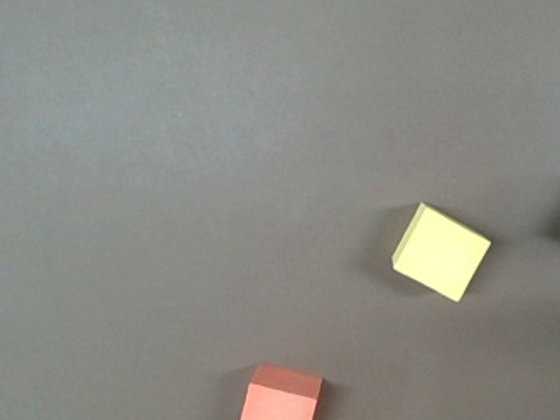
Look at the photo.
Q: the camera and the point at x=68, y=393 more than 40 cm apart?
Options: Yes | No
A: Yes
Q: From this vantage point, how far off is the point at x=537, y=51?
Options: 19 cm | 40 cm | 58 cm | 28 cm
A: 58 cm
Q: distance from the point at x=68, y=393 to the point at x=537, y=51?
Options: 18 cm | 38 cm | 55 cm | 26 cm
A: 55 cm
